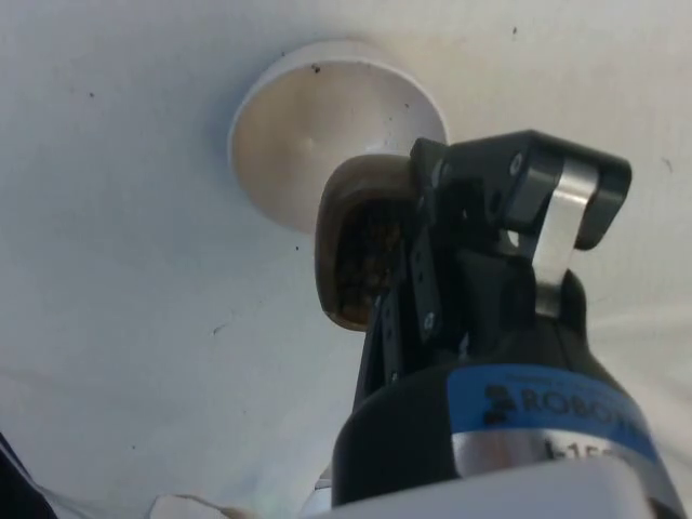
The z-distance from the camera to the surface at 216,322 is 533 mm.
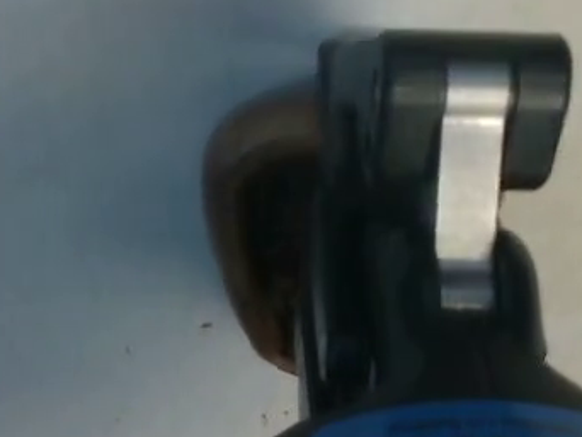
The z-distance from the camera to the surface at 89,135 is 270 mm.
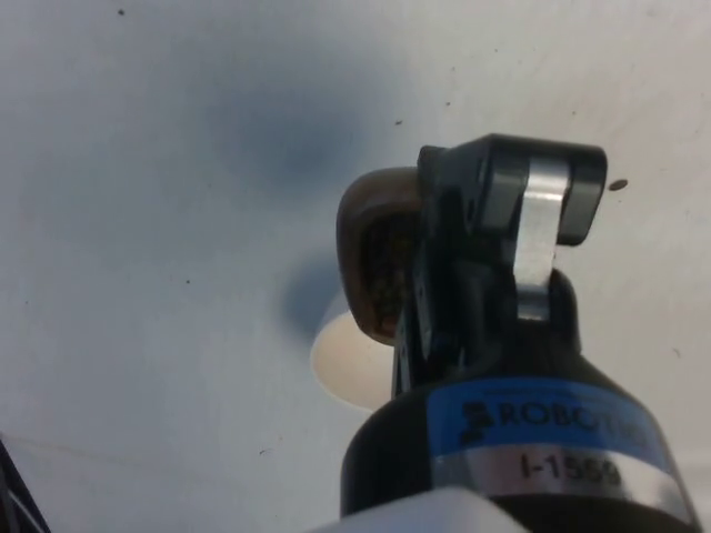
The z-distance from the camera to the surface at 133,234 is 425 mm.
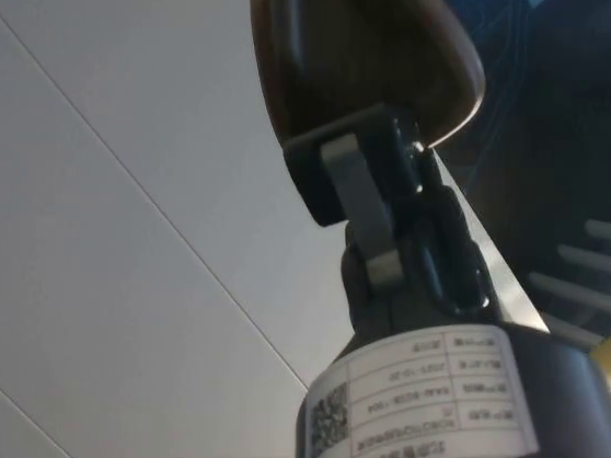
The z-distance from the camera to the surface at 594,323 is 2814 mm.
